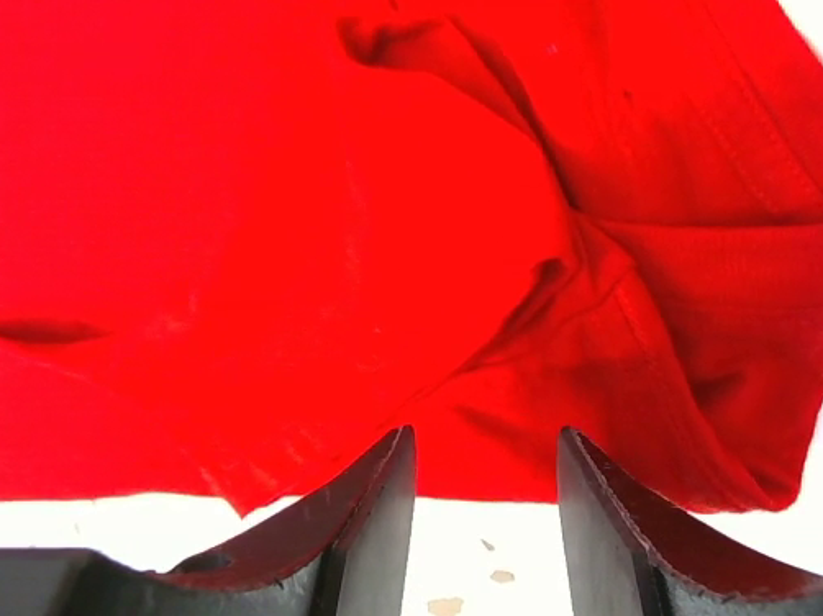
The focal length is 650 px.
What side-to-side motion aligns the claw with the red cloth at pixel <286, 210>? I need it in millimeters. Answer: Approximately 59 millimeters left.
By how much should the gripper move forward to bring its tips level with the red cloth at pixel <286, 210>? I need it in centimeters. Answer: About 7.4 centimeters.
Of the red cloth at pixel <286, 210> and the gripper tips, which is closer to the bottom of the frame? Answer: The gripper tips are closer to the bottom edge than the red cloth at pixel <286, 210>.
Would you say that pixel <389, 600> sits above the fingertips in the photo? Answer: No.
